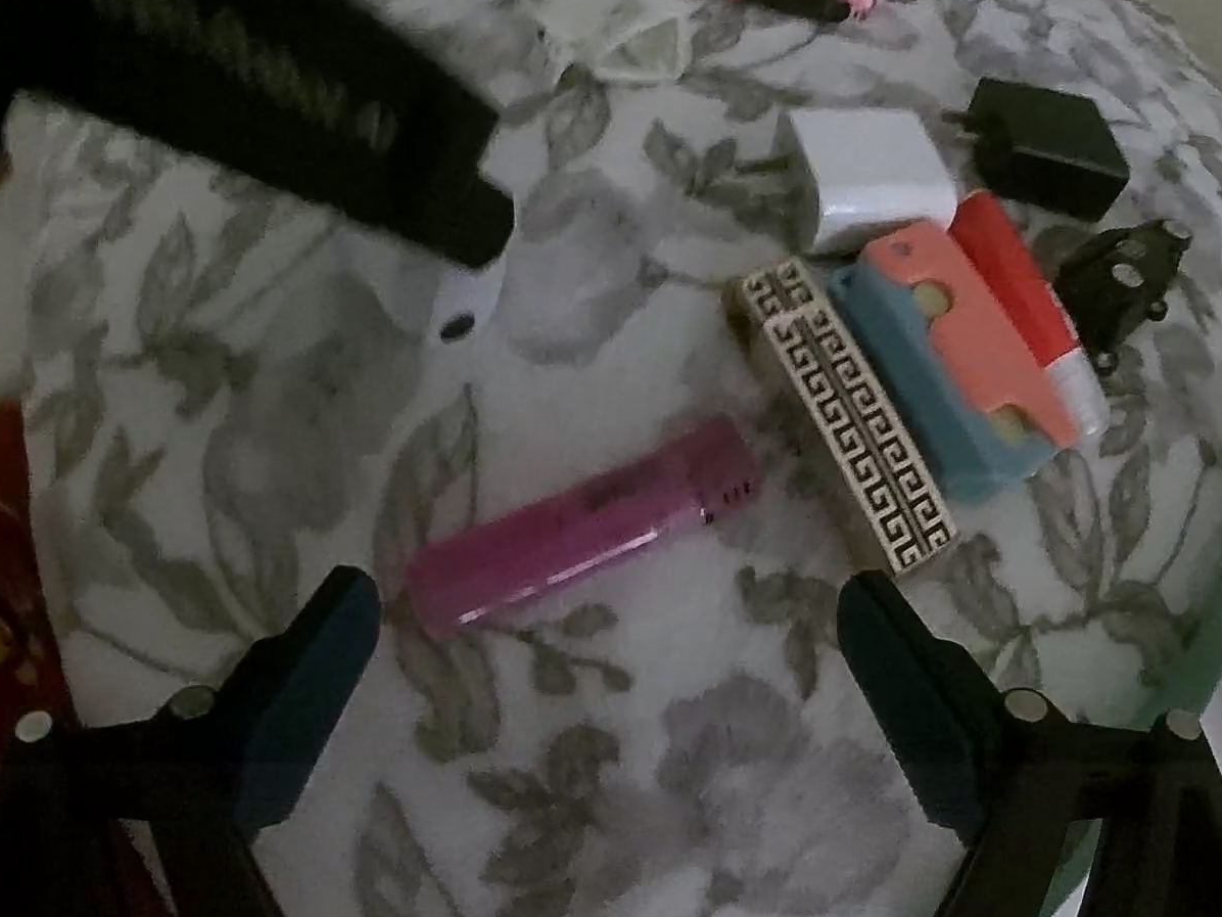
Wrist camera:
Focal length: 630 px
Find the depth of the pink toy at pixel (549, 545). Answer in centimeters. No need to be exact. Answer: 13 cm
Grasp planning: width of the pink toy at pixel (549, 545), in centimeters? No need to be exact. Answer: 2 cm
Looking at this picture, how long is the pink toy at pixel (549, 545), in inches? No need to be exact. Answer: 3 in
